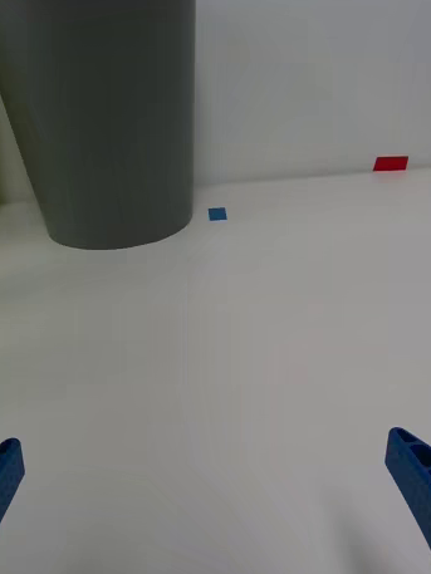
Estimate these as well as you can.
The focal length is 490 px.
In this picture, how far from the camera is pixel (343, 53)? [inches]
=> 22.8 inches
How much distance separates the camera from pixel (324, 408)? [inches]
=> 10.8 inches
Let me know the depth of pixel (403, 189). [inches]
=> 23.3 inches
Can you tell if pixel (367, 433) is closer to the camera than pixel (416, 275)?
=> Yes
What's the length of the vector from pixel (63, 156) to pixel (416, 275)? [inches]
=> 12.4 inches
